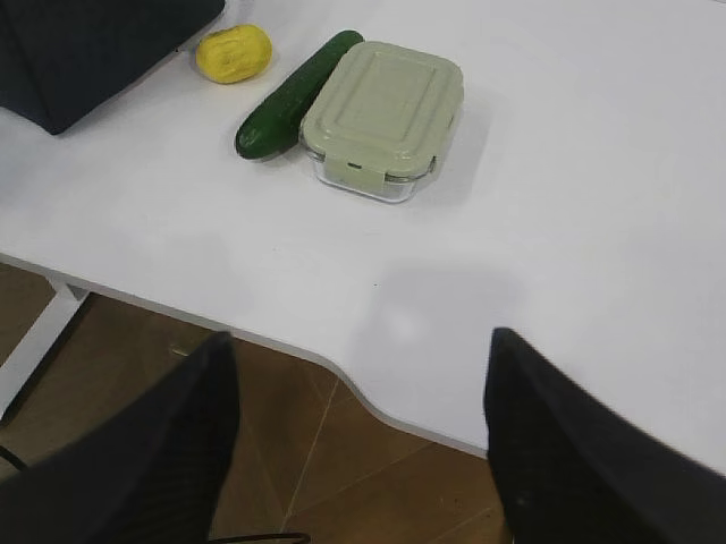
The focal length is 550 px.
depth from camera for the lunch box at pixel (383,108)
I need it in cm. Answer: 41.9 cm
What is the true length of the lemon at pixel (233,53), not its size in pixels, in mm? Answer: 67 mm
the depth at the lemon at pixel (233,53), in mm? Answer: 491 mm
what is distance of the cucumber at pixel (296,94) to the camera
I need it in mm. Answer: 460 mm
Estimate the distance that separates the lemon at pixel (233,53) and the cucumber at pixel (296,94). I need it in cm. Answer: 8.1 cm
